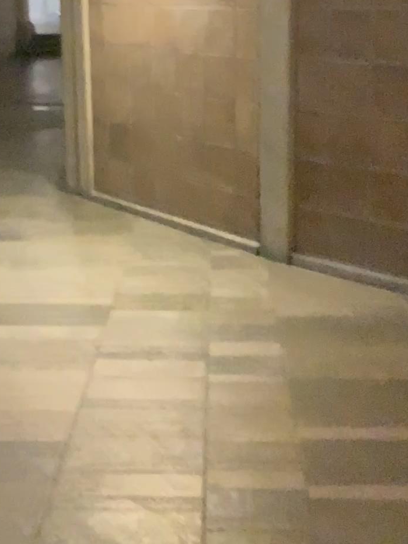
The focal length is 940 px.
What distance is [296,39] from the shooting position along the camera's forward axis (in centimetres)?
457

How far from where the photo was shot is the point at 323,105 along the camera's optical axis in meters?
4.56

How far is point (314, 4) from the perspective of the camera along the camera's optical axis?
4.44m

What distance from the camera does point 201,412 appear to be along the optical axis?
3321 mm

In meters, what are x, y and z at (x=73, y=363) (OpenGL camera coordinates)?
(-0.51, -0.36, -3.71)

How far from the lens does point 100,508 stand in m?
2.75

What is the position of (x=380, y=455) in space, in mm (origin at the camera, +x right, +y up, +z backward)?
(553, -573, -3050)

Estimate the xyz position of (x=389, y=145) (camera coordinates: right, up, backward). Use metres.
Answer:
(0.86, 0.59, -4.37)

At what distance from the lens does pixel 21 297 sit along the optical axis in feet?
14.4

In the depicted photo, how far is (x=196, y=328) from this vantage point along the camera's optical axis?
13.3 ft

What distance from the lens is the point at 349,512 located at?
274 cm

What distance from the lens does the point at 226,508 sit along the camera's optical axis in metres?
2.76
